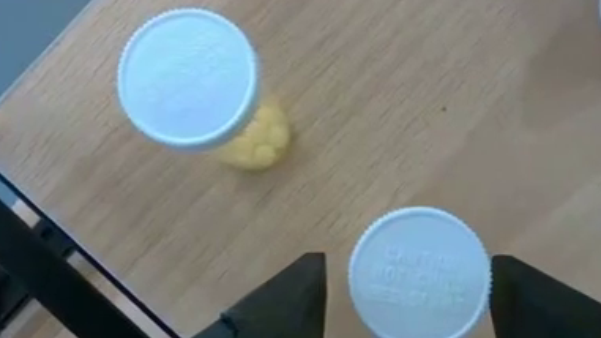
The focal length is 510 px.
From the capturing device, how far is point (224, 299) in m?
0.16

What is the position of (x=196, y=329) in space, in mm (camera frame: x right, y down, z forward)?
(-31, 48, 156)

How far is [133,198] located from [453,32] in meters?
0.11

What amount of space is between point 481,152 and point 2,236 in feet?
0.42

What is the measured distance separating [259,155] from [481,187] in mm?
67

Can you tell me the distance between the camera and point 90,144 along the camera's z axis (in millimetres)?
166

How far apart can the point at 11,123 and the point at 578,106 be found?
17.4cm

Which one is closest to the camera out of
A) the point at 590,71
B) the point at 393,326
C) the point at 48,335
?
the point at 393,326

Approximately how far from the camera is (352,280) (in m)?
0.09

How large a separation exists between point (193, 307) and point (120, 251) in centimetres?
2.8

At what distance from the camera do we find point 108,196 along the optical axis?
6.44 inches

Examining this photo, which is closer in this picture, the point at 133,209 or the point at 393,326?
the point at 393,326

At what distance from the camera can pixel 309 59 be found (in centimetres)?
16.0

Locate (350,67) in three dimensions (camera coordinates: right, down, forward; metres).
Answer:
(0.016, -0.031, 0.158)

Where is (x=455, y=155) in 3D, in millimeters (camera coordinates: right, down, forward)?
(47, -4, 151)

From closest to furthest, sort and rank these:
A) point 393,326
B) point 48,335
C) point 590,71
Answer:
point 393,326 → point 590,71 → point 48,335

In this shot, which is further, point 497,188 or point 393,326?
point 497,188

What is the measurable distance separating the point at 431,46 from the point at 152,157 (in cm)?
9.2

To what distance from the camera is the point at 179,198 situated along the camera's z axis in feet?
0.53

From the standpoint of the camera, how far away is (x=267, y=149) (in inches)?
6.03

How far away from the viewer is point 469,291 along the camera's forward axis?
0.290ft

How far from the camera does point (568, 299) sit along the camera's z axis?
7.6 centimetres
